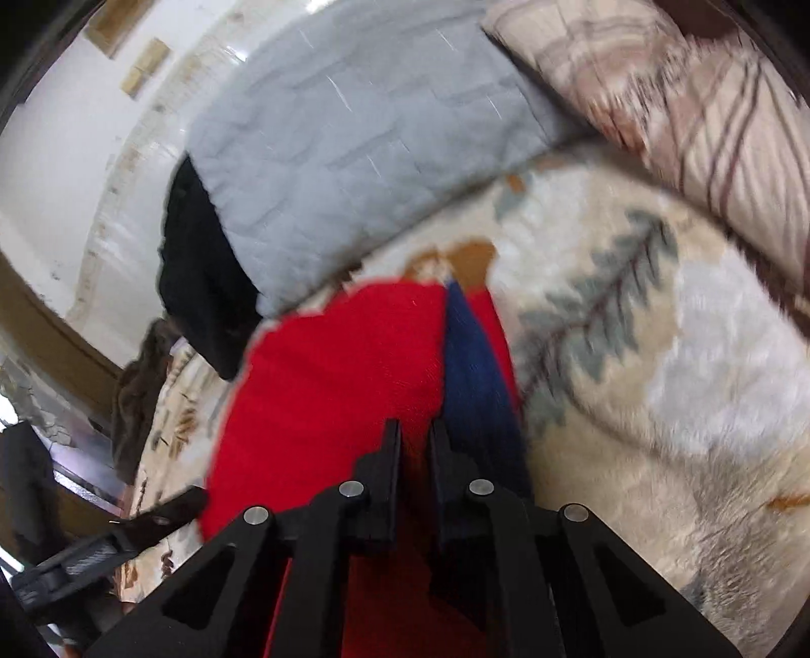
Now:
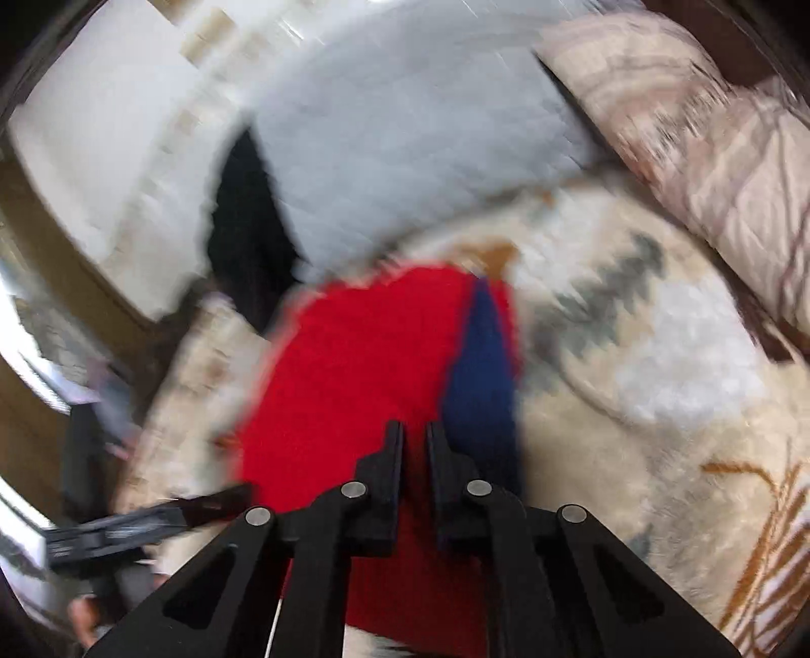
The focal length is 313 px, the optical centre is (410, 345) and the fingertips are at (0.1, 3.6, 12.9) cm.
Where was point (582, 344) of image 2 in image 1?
[591, 356]
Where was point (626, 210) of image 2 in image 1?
[612, 183]
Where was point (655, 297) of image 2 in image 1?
[671, 284]
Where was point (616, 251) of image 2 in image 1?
[609, 232]
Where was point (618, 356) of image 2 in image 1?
[641, 367]
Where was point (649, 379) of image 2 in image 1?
[687, 395]
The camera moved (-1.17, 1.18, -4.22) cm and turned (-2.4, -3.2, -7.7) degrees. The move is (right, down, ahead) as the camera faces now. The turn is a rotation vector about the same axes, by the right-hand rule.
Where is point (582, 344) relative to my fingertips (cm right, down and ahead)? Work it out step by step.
Match in image 1: (591, 356)
Lens distortion: large, but it has little effect on this depth
Without the rotation = (591, 356) rotated by (2.4, 3.2, 7.7) degrees = (612, 369)
Shift in x = 612 - 582 = 30 px
Pixels from centre = 612 - 410 = 202 px
Depth = (focal length × move right - pixels from centre × move ahead) / shift = (313 × (-1.17) - 202 × (-4.22)) / 30 = (-366.21 - (-852.44)) / 30 = 486.23 / 30 = 16.2 cm
Right of the camera ≈ 10.0 cm
Down from the camera ≈ -0.1 cm
From the fingertips = (right, down, depth) - fingertips = (10.0, -0.1, 16.2) - (0.1, 3.6, 12.9) = (9.9, -3.7, 3.3) cm
Between the fingers? no
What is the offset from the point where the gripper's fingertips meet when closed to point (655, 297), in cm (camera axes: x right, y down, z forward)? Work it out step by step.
Match in image 1: (671, 284)
Lens distortion: too large to triangulate
Depth ≈ 13.9 cm
Right of the camera ≈ 14.3 cm
Down from the camera ≈ -2.8 cm
From the fingertips = (right, down, depth) - fingertips = (14.3, -2.8, 13.9) - (0.1, 3.6, 12.9) = (14.2, -6.4, 1.0) cm
Between the fingers? no
